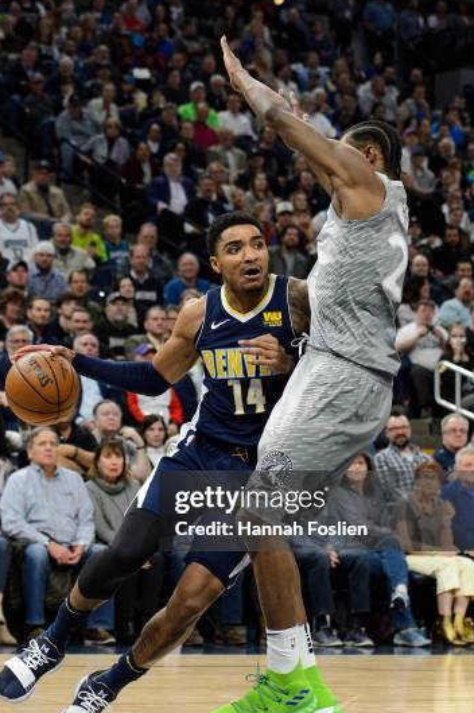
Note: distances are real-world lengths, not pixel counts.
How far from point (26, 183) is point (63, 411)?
10.4m

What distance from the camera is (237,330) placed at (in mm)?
5435

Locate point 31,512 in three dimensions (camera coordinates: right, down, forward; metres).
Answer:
(-1.37, 1.04, 10.23)

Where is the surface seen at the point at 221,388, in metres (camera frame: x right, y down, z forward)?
(-0.05, 0.11, 5.41)

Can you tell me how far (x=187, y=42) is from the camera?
2053cm

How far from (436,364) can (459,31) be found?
539 inches

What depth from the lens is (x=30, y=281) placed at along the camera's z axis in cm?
1304

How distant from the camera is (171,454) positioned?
546cm

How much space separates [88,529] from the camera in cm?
1031

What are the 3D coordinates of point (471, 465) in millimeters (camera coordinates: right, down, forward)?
(1725, 801, 11305)

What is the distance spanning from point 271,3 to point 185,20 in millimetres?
2888

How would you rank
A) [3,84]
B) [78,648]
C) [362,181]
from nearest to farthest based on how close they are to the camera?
1. [362,181]
2. [78,648]
3. [3,84]

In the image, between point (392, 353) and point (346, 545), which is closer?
point (392, 353)

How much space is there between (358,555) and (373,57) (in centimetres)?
1509

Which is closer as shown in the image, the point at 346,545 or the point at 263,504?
the point at 263,504

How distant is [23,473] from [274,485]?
549 centimetres

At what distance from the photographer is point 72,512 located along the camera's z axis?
10.3m

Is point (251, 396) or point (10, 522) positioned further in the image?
point (10, 522)

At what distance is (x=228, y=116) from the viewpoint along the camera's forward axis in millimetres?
18611

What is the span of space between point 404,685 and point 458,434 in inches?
166

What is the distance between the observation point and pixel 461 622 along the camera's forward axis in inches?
429

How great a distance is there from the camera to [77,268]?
13.8m

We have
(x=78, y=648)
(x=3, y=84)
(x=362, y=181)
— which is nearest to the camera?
(x=362, y=181)
